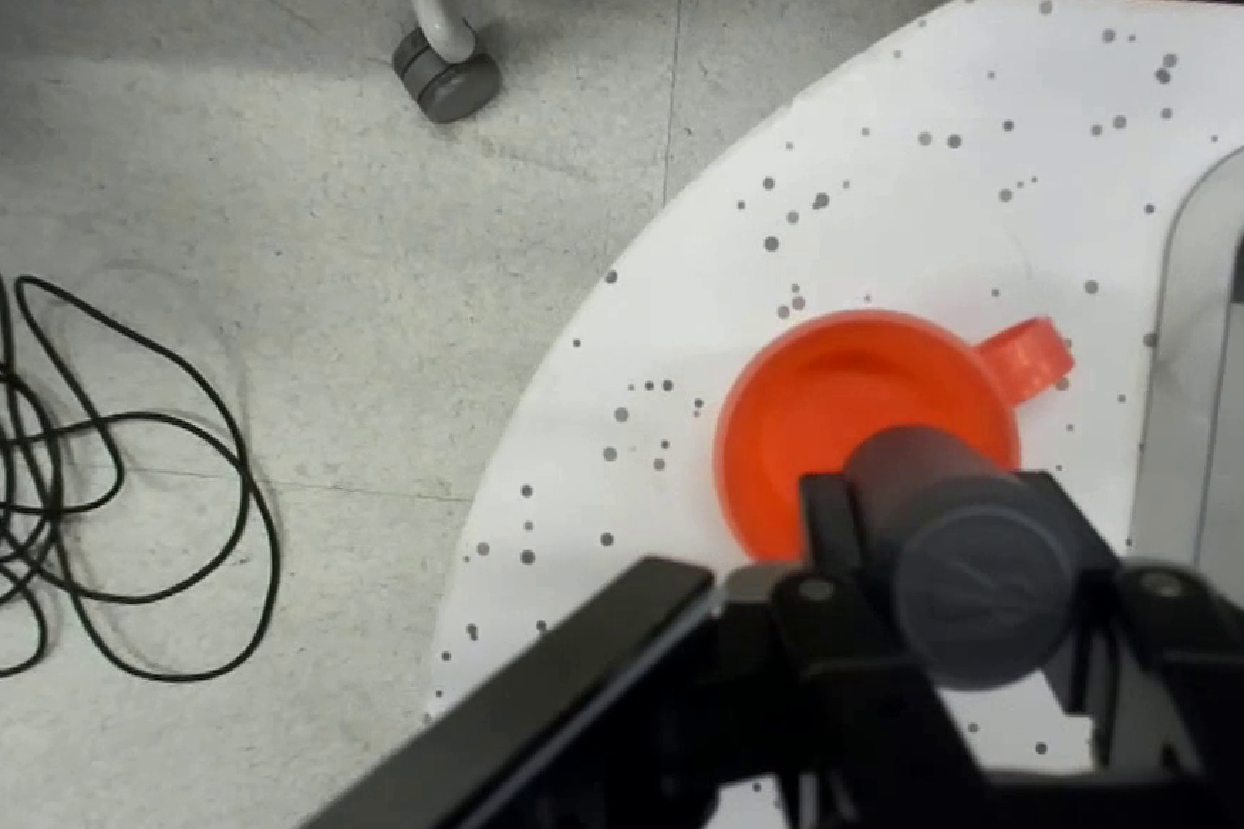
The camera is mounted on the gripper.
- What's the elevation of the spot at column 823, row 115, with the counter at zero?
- It's 0.0 centimetres up.
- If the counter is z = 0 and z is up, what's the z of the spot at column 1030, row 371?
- It's 3.0 centimetres up.
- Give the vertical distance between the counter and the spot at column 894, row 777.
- It's 15.8 centimetres up.
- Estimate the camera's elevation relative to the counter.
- It's 23.9 centimetres up.
